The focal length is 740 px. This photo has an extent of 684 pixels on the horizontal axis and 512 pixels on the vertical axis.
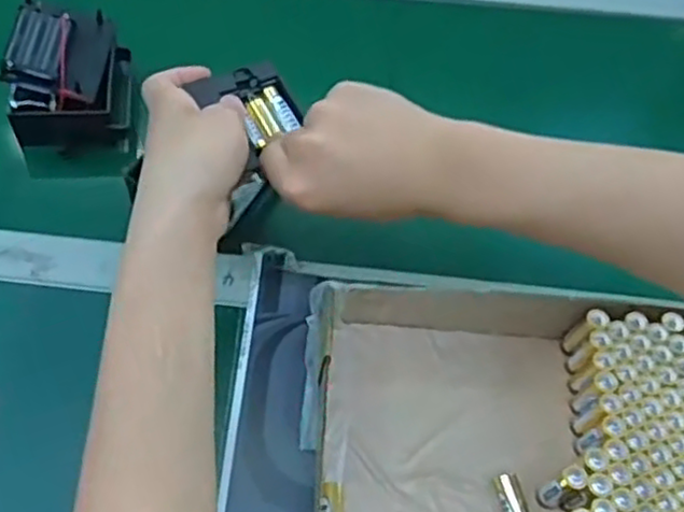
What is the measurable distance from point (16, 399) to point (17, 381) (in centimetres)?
1.3

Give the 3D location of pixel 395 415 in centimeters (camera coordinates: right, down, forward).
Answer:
(3.4, 10.5, 49.2)

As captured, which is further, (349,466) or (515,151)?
(349,466)

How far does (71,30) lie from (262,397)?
0.331 metres

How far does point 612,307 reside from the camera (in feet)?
1.638

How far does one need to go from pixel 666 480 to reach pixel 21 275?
0.435 m

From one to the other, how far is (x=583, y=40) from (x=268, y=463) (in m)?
0.600

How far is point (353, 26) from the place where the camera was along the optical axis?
0.936 meters

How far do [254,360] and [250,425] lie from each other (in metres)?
0.046

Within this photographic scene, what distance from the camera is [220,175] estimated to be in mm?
423

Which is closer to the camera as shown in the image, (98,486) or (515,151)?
(98,486)

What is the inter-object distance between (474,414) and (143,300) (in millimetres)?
237

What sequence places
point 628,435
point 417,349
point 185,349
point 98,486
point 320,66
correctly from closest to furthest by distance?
point 98,486 → point 185,349 → point 628,435 → point 417,349 → point 320,66

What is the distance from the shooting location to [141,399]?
1.220ft

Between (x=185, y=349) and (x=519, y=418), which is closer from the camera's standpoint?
(x=185, y=349)

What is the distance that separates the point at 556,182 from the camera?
1.342 feet

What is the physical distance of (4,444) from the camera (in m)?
0.466

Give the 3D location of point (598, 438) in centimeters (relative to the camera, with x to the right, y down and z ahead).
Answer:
(15.0, 10.9, 45.9)

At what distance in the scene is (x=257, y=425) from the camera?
0.485 meters

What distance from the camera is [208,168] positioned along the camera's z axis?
1.365ft

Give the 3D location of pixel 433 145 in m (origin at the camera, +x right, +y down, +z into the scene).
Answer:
(0.049, -0.060, 0.414)

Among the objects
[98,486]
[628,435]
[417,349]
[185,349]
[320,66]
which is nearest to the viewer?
[98,486]

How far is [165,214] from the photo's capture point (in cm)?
39.5
